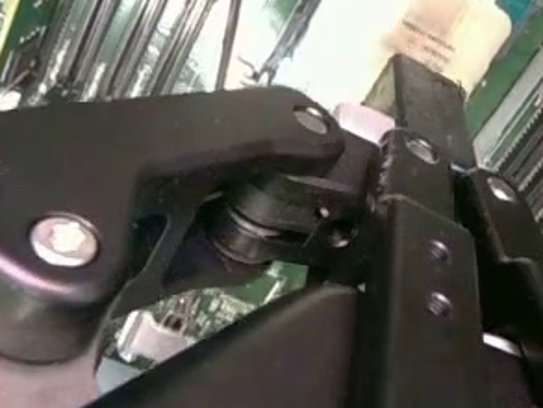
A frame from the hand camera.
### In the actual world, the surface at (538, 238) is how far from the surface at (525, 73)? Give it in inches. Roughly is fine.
Roughly 3 in in a straight line.

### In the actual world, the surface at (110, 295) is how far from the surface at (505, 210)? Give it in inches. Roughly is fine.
Roughly 3 in in a straight line.

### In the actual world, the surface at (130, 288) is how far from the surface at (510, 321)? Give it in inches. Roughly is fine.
Roughly 2 in in a straight line.

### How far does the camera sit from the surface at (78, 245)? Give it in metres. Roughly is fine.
About 0.07 m from the camera.

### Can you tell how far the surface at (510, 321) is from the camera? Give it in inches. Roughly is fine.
I'd estimate 4 in.

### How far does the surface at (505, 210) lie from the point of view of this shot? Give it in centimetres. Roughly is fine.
About 12 cm.

